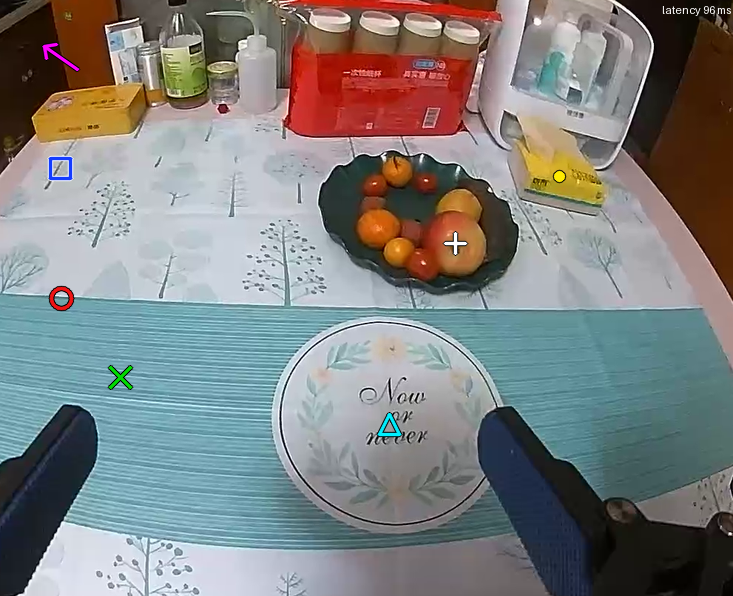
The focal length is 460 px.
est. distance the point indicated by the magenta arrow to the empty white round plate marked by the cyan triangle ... 226.9 cm
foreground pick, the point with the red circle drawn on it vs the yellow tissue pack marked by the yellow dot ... the point with the red circle drawn on it
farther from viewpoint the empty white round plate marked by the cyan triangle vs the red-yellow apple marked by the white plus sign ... the red-yellow apple
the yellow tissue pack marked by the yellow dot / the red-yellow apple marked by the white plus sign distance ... 25.6 cm
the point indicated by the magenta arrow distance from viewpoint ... 149.5 cm
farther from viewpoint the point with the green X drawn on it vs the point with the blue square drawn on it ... the point with the blue square drawn on it
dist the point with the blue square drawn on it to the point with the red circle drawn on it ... 27.7 cm
